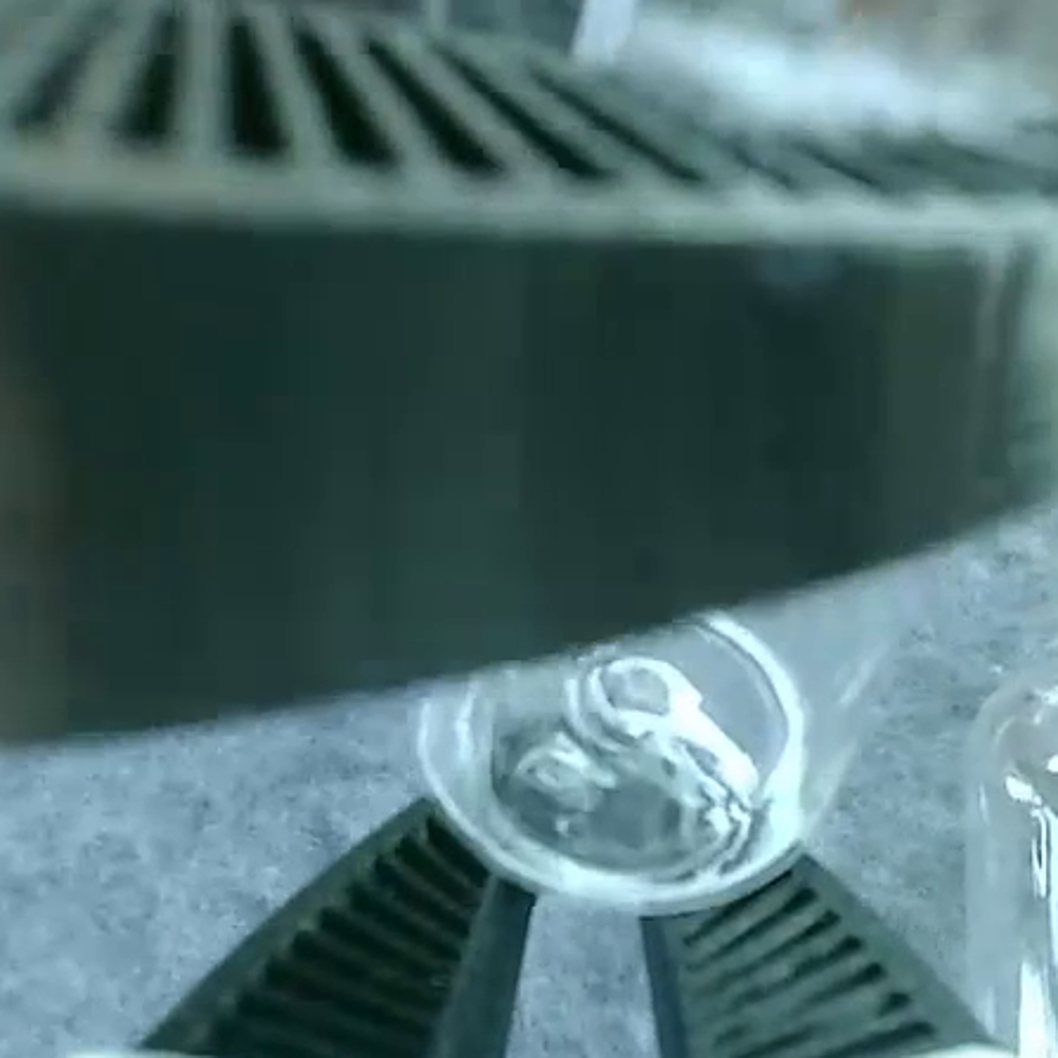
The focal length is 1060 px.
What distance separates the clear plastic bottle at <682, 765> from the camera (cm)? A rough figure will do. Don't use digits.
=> eleven centimetres
